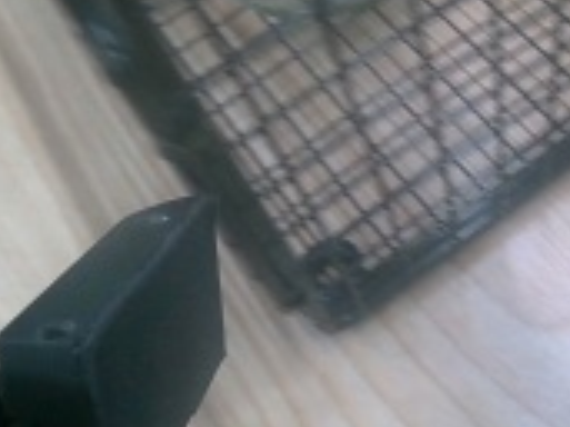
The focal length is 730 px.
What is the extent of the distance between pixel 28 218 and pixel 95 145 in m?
0.026

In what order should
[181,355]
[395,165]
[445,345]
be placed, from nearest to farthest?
[181,355], [445,345], [395,165]

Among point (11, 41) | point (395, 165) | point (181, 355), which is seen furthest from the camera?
point (11, 41)

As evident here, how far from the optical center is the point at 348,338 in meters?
0.166

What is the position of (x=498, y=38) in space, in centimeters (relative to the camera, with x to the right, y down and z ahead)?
(5.9, -4.9, 19.3)

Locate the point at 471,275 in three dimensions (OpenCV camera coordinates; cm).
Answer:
(4.4, 1.4, 16.5)

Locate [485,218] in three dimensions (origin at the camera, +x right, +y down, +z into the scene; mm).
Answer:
(47, 1, 165)

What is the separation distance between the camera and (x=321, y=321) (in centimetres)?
16.4

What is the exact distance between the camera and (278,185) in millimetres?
185

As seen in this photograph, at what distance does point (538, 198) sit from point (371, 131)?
4.7cm

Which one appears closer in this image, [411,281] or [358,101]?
[411,281]

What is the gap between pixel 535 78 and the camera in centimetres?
18.5

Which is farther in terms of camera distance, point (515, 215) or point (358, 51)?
point (358, 51)

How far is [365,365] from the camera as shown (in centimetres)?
16.2

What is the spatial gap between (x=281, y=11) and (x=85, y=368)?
144 mm

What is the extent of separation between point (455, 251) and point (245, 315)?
0.169ft

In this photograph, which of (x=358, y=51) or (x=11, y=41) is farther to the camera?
(x=11, y=41)

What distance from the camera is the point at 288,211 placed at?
0.603 feet

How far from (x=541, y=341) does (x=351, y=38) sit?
10.2 centimetres

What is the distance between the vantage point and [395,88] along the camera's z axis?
7.68 inches

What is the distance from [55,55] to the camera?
0.232 metres

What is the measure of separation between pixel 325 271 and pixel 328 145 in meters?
0.038

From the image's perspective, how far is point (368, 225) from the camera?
0.178 m
